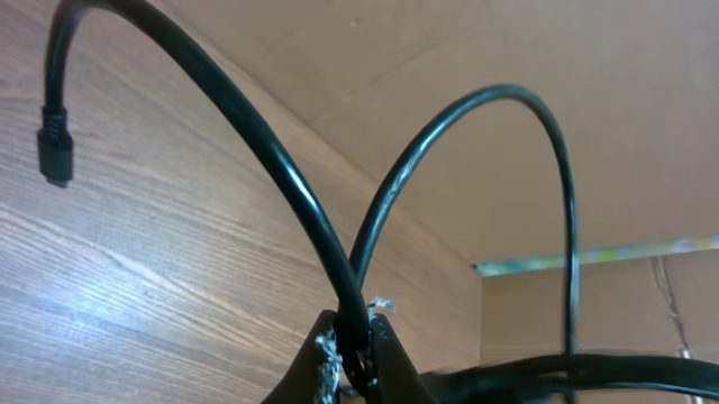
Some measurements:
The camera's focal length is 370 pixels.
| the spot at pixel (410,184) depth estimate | 33 inches. |
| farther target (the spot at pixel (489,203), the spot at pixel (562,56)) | The spot at pixel (489,203). |
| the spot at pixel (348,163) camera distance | 31 inches. |
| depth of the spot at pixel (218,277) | 21 inches. |
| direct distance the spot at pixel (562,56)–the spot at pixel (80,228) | 26 inches. |
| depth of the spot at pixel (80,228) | 16 inches. |
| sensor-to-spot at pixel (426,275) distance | 36 inches. |
